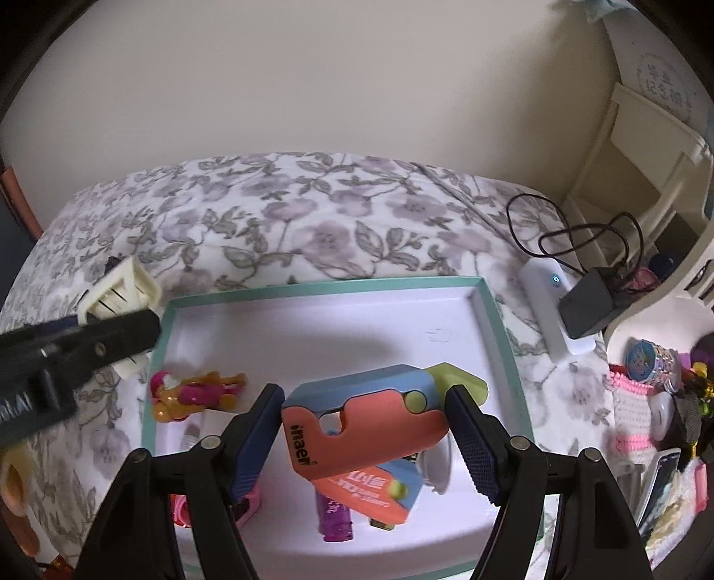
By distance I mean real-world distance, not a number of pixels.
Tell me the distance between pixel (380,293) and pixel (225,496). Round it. around 8in
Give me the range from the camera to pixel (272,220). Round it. around 12in
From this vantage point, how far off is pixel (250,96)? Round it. around 13in
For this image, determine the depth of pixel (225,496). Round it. around 2in
